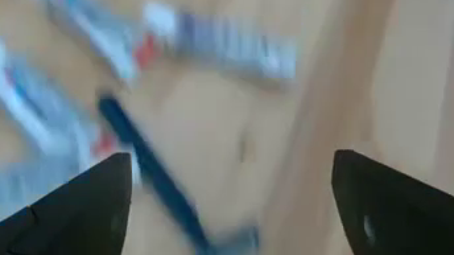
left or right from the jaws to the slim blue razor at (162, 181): left
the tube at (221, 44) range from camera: 26 centimetres
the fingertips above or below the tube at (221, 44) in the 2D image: below
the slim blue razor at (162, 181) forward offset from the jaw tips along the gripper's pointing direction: 9 centimetres
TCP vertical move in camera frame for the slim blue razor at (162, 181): down
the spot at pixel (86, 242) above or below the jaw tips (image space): below
